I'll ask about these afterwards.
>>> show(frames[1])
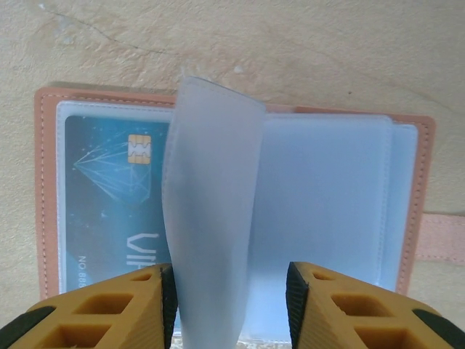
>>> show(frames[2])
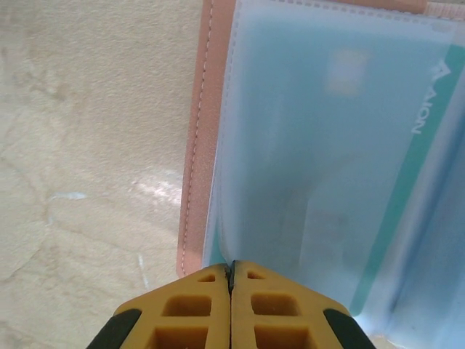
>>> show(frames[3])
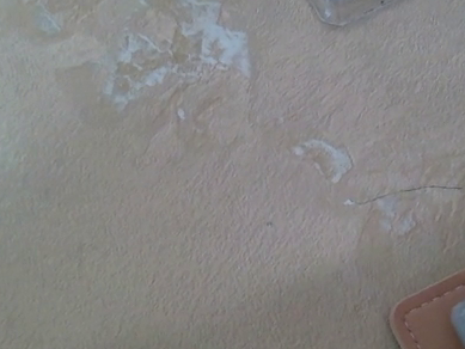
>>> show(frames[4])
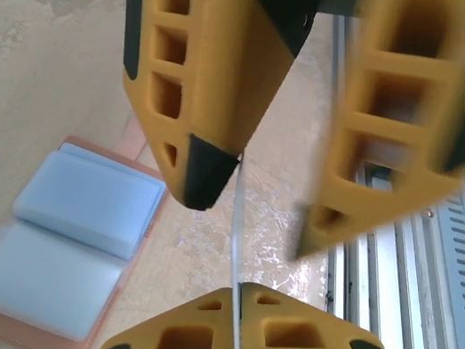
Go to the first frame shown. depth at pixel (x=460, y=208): 12.5cm.
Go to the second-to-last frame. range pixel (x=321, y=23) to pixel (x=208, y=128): 4.3cm.
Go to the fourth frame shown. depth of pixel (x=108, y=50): 37.1cm.
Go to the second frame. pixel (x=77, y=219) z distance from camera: 12.3cm.
